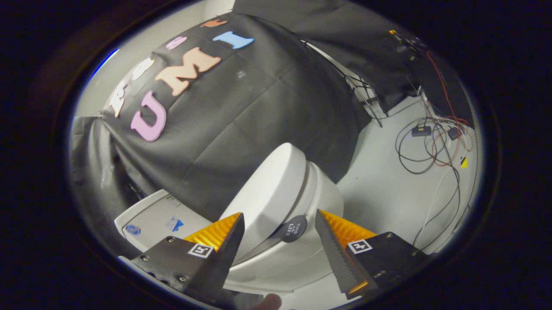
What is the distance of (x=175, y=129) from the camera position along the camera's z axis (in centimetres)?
62.3

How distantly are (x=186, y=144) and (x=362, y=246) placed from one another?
2.725ft

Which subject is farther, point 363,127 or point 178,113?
point 363,127

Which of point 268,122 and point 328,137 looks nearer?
point 268,122

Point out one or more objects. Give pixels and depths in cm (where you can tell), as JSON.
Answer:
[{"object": "toilet", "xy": [302, 258]}, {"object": "floor", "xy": [387, 194], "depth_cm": 44.2}, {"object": "small yellow marker", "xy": [463, 162]}, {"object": "black cloth wall", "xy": [258, 120], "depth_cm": 67.0}]

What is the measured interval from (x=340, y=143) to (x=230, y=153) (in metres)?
0.618

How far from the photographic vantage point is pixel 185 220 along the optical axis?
0.386m

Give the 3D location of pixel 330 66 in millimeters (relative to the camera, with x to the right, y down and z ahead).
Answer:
(354, -746, 710)

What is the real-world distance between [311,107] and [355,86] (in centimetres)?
47.7

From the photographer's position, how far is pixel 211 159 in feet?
2.251

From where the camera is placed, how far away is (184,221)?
373 mm

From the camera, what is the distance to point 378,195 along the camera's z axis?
48.5 centimetres

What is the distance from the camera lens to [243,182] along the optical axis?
2.431ft

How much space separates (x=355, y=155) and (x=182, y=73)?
1251mm

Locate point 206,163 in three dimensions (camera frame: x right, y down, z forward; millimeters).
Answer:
(-392, 20, 688)

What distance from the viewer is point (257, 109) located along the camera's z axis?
65.6 cm

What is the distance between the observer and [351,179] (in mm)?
720
